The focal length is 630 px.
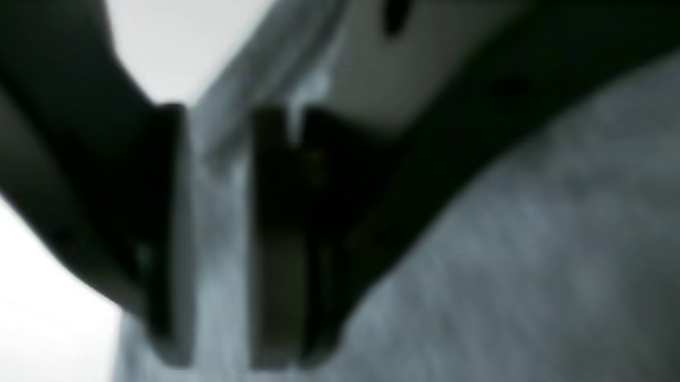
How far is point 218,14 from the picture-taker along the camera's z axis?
229 mm

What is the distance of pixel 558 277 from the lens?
180 millimetres

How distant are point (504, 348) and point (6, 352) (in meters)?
0.185

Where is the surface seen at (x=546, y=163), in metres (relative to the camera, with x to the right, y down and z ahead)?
(0.054, -0.007, 0.186)

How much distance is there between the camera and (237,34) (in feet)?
0.738

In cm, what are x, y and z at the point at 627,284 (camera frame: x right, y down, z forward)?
(7.2, 2.5, 17.6)

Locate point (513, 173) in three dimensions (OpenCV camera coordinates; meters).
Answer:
(0.047, -0.004, 0.187)

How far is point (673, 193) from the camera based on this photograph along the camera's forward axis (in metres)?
0.178

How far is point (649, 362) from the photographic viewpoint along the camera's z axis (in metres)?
0.171

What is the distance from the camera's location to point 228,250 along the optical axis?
0.669 feet

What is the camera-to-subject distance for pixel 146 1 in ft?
0.788

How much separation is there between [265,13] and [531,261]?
11.8 cm

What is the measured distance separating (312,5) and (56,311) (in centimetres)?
14.6

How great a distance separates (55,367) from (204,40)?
135 millimetres

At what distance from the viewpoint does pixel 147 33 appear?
0.237m

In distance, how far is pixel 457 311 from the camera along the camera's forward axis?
7.28 inches
